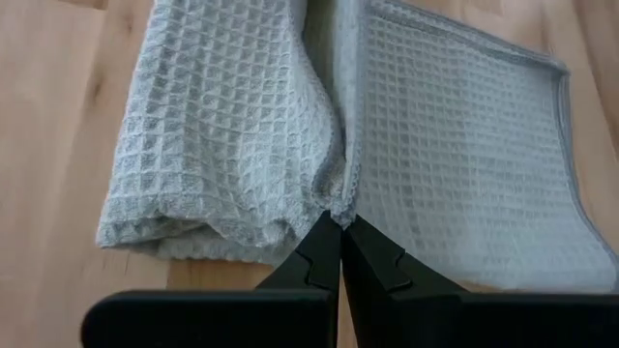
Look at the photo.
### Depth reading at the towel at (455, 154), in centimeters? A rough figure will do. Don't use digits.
Nineteen centimetres.

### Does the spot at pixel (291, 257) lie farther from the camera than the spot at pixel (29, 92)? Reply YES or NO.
NO.

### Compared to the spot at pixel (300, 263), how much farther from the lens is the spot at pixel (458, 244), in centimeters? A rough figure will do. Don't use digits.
Ten centimetres.

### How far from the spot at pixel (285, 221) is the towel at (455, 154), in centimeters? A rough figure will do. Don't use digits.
Twelve centimetres.

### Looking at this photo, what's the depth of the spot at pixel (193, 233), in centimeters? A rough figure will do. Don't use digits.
Thirteen centimetres.

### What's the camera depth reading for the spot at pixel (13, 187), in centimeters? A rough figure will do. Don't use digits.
Eleven centimetres.

